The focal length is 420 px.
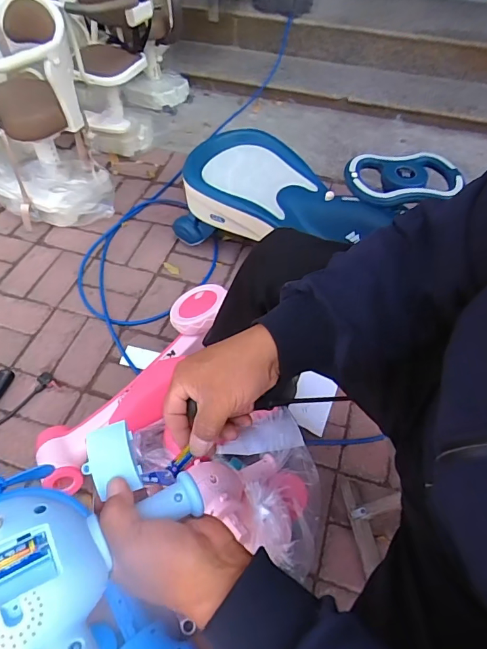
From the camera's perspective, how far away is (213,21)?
1802 mm

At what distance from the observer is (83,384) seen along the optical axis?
1.006 meters

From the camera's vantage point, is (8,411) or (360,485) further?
(8,411)

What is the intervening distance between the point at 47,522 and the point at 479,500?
0.295 metres

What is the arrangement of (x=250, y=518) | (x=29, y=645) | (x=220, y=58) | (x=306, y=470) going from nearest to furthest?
1. (x=29, y=645)
2. (x=250, y=518)
3. (x=306, y=470)
4. (x=220, y=58)

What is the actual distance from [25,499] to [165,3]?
1887mm

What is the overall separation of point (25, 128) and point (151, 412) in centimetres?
84.1

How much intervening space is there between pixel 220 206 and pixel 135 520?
863mm

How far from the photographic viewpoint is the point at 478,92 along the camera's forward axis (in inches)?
63.62

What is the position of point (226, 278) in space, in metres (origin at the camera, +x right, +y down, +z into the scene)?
(-0.050, -0.131, 1.219)

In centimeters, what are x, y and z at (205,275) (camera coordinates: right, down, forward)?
(-10.9, -14.3, 122.4)

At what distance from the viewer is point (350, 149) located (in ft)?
5.294

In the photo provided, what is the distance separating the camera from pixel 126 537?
31.1 centimetres

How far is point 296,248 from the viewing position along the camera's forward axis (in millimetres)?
563

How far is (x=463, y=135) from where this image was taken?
62.21 inches

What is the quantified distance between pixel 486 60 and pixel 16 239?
1.839 meters

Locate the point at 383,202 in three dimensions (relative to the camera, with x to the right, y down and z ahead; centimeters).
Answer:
(27.3, -23.9, 82.7)

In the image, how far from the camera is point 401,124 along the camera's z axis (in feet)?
5.450

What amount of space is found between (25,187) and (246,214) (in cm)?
70.5

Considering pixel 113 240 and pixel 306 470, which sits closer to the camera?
pixel 306 470

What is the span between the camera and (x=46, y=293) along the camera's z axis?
45.89 inches

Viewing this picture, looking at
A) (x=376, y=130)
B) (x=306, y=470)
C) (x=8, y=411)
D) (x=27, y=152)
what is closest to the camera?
(x=306, y=470)

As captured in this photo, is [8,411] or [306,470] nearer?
[306,470]
